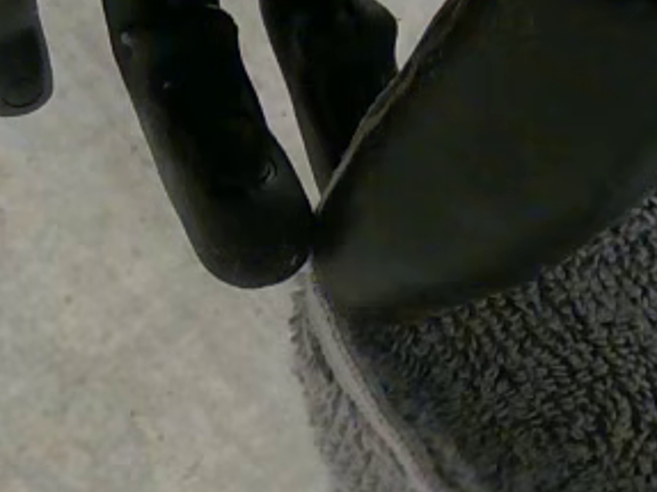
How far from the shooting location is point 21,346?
28.00 inches

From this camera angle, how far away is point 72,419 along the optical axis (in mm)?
716

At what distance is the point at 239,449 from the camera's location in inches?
29.92

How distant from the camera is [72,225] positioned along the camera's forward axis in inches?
29.09

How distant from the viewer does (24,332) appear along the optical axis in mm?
713

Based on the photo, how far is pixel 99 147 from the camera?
0.756m

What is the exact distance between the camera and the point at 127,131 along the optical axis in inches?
30.12

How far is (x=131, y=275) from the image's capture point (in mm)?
750

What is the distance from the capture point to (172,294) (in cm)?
75.9

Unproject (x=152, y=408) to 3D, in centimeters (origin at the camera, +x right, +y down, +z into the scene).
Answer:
(-14.8, 13.7, 74.0)
